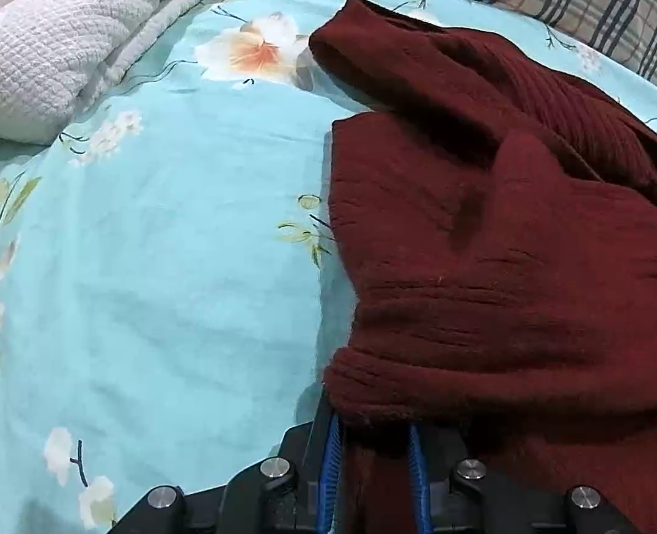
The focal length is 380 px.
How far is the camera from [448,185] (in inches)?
6.45

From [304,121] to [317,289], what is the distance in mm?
112

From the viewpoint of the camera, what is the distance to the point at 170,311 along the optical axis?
0.406 feet

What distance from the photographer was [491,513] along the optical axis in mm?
57

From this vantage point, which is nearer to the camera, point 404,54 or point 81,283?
point 81,283

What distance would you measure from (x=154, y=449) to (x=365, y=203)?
121mm

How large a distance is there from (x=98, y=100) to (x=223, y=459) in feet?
0.738

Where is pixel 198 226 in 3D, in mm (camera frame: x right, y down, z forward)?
(-53, -17, 147)

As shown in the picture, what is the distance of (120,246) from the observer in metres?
0.135

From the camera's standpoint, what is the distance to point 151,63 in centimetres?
23.2

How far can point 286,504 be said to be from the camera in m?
0.070

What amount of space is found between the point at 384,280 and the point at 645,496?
0.129 meters

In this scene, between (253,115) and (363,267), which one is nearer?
(363,267)

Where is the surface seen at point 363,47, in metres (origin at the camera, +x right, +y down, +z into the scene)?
(0.018, -0.134, 0.200)

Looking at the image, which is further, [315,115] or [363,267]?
[315,115]

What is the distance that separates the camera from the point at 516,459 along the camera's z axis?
0.313 ft

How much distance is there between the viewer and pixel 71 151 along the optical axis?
0.161 m

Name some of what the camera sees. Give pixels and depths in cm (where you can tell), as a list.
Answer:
- dark red knitted sweater [552,280]
- light blue floral bedsheet [136,268]: 13.1 cm
- folded white towel [75,36]
